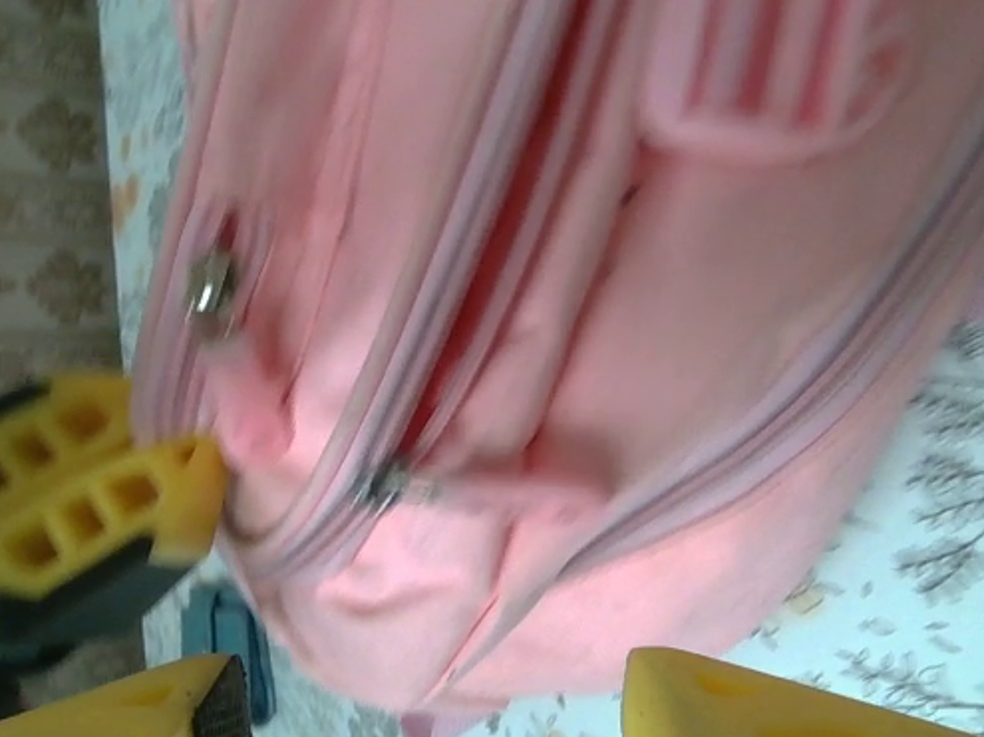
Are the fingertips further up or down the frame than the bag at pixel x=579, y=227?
Down
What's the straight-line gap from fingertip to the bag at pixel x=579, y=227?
Around 8.0 cm
